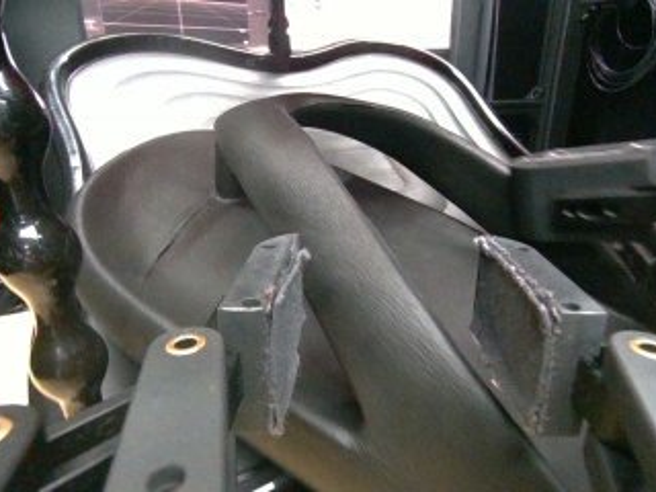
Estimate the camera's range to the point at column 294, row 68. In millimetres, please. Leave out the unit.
310
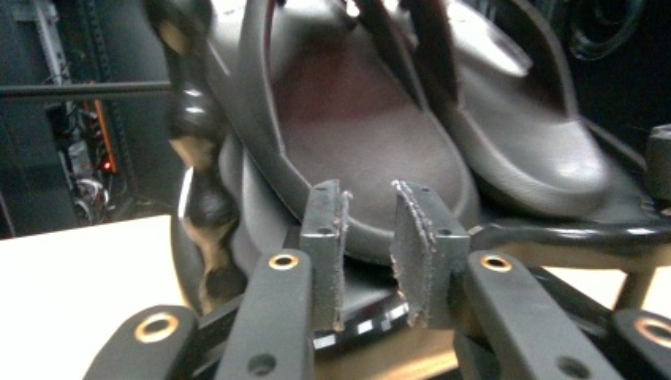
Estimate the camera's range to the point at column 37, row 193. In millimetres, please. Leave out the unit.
1198
